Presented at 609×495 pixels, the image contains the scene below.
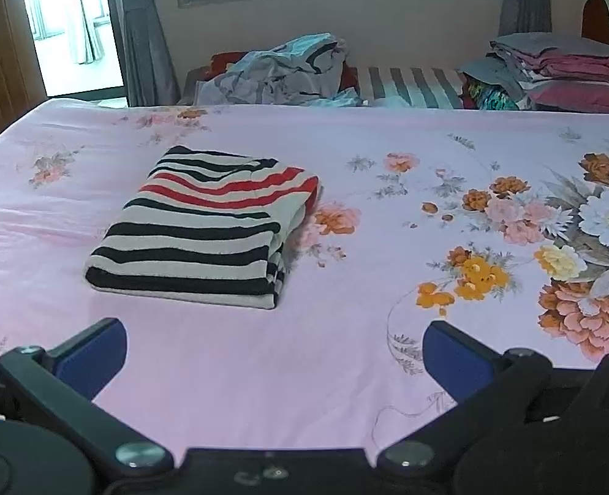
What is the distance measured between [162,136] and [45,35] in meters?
3.834

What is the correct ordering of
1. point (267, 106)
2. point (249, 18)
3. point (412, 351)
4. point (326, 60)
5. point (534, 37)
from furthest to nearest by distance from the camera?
point (249, 18) > point (326, 60) > point (534, 37) > point (267, 106) > point (412, 351)

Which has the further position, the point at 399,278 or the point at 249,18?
the point at 249,18

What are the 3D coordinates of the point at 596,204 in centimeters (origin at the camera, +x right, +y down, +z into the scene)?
(42.3, -5.4, 56.0)

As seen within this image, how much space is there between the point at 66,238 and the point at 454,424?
0.611 m

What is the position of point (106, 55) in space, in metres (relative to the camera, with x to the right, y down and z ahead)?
(-1.718, -1.665, 3.468)

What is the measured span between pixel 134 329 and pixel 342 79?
1.541 metres

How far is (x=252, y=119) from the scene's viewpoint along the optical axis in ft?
2.794

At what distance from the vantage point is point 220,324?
0.441 m

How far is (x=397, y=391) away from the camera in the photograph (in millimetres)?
365

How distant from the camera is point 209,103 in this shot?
157.1 centimetres

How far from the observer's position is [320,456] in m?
0.060

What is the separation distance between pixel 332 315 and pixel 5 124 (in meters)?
2.595

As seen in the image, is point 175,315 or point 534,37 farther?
point 534,37

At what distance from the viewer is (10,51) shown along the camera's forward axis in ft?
6.967

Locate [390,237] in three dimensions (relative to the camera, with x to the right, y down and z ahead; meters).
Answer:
(0.103, -0.012, 0.543)

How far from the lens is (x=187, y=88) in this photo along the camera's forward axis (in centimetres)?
213.3

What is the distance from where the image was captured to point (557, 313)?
16.50 inches

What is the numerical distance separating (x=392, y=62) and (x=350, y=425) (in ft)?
6.647

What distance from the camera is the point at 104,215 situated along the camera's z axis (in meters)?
0.608

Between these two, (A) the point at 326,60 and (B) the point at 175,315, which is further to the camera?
(A) the point at 326,60

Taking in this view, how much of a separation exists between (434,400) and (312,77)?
1.539 m

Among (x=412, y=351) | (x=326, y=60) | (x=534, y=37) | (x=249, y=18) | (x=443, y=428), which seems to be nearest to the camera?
(x=443, y=428)
